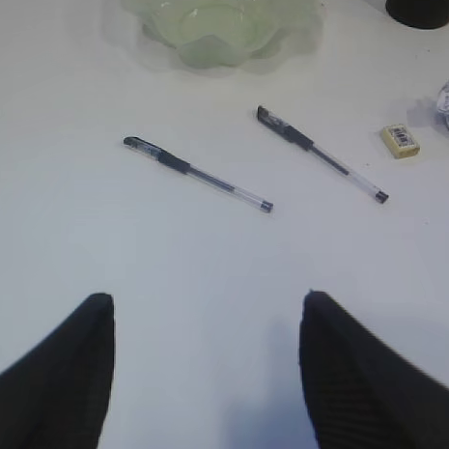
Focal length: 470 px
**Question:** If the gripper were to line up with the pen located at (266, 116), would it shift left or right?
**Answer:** right

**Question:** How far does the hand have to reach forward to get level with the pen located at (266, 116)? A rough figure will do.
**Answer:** roughly 36 centimeters

